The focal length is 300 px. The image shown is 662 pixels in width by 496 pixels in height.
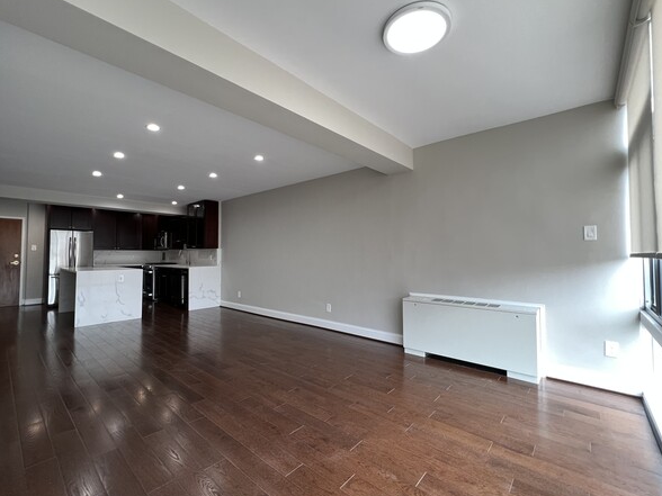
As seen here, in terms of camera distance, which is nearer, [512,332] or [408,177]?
[512,332]

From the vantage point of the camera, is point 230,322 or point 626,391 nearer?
point 626,391

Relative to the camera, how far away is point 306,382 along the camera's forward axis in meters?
2.67

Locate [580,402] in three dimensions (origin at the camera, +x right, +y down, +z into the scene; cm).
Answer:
(191, 118, 231)

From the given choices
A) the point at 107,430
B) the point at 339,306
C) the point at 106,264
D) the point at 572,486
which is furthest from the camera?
the point at 106,264

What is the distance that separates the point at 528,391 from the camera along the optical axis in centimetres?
248

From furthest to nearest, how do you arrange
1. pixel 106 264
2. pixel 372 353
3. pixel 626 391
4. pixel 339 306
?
pixel 106 264
pixel 339 306
pixel 372 353
pixel 626 391

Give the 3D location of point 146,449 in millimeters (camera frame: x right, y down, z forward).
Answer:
(-1069, 1169, 1733)

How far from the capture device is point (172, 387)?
8.34ft

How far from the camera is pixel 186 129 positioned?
2.92m

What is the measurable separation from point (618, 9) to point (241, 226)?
18.8 feet

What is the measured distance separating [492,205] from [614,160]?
95cm

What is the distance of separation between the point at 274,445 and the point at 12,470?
1.35m

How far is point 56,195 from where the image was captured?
18.4 feet

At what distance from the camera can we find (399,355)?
3.37 meters

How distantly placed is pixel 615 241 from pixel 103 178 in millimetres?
6366

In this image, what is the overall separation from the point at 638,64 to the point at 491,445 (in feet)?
8.29

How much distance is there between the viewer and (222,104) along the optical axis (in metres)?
2.08

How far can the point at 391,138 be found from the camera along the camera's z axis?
3.23 metres

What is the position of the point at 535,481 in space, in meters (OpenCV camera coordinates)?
(1.02, 1.17, 1.51)

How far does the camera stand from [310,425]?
78.7 inches

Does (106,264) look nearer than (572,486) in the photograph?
No

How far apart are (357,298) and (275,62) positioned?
3043 millimetres
